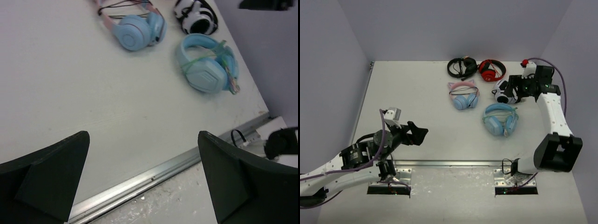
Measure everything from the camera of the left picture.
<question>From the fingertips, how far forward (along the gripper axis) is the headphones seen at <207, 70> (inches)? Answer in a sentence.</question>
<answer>That'd be 12.1 inches.</answer>
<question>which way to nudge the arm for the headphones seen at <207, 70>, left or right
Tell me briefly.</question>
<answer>The headphones seen at <207, 70>? right.</answer>
